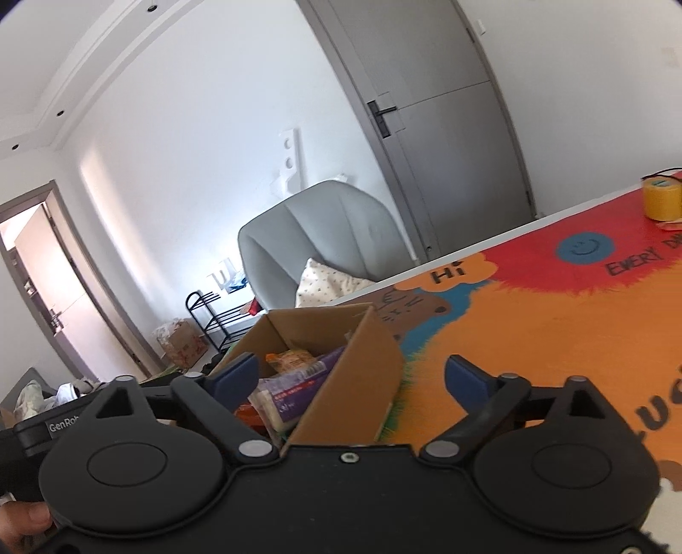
> At what distance from the camera does the point at <309, 94> appear? Answer in a sentence.
That's 1.63 meters.
> What's the range from the camera to the point at <97, 158>? Tell me briefly.
Close to 1.83 meters.
> I need to know: is the point at <396, 319> over 0.2 meters from the camera? Yes or no?
Yes.
> So how far away from us is the point at <565, 96> in this picture? Answer in a sentence.
The camera is 0.91 meters from the point at <565, 96>.
> is the point at <388, 319> closer than 1 meter to the camera
Yes or no?
Yes.
> what is distance of the point at <221, 35> to the camera
Tell me briefly.
1.45 meters.
